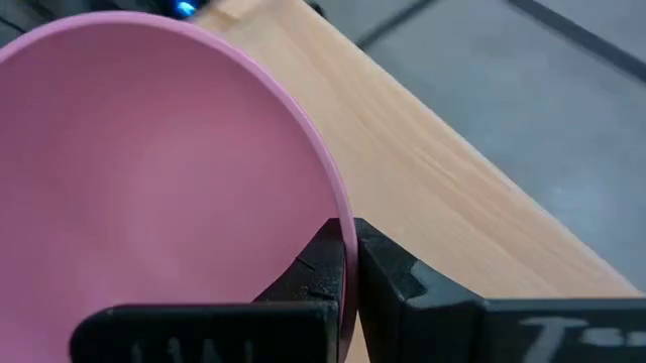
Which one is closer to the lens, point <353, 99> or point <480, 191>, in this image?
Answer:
Point <480, 191>
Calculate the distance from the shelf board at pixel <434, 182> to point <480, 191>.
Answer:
2.6 cm
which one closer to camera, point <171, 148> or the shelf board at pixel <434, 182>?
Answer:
Point <171, 148>
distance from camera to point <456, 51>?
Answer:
142.4 cm
